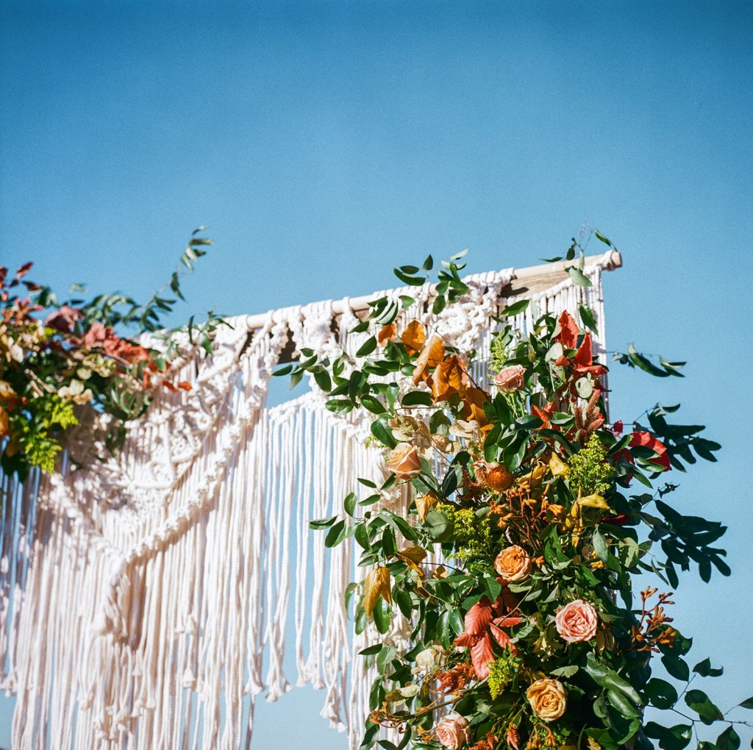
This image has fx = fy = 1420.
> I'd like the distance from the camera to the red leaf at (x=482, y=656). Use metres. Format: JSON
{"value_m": 1.946}
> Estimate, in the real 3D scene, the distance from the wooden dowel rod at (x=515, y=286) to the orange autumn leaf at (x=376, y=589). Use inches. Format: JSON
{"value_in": 22.5}
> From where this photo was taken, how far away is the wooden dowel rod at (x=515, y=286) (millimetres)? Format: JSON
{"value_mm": 2337}
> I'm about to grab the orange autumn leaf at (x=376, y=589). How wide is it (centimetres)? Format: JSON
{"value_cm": 4.4}
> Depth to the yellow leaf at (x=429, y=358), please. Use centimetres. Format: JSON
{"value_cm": 210.8}
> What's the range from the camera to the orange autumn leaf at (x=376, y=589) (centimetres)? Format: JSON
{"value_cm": 208.7}
